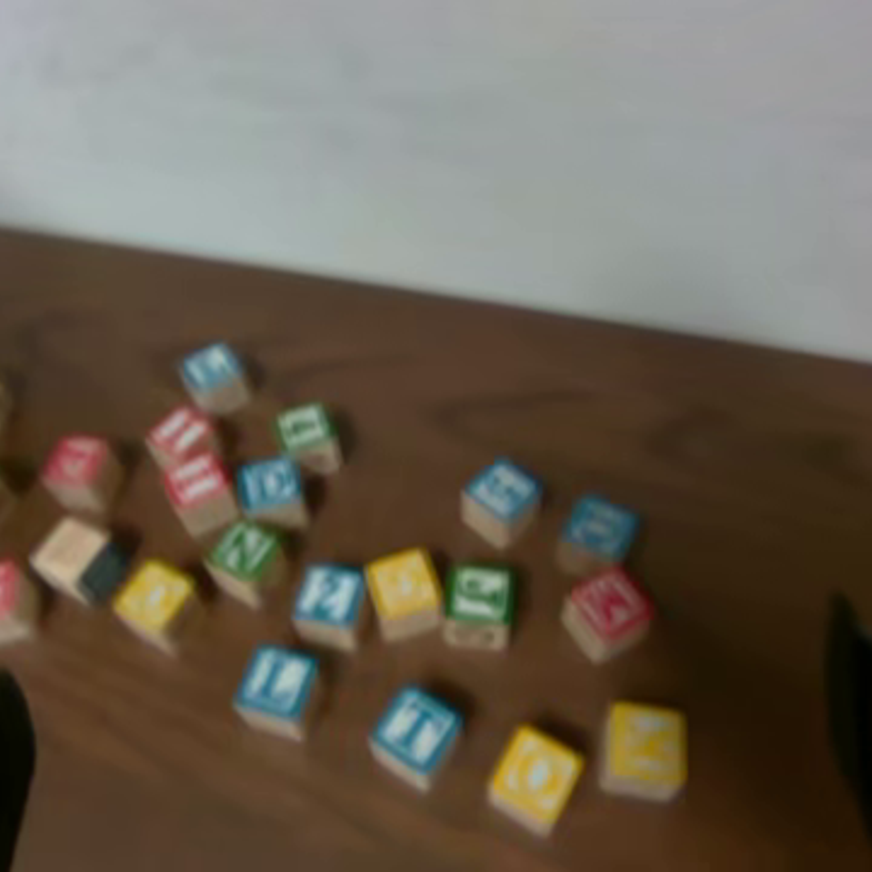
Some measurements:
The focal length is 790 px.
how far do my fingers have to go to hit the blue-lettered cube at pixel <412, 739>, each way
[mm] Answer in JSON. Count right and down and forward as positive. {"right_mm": 1, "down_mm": 196, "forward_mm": 187}
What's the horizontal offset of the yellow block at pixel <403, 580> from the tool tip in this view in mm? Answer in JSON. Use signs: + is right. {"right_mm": -5}
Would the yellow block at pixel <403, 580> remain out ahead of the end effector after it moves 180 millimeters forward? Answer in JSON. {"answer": true}
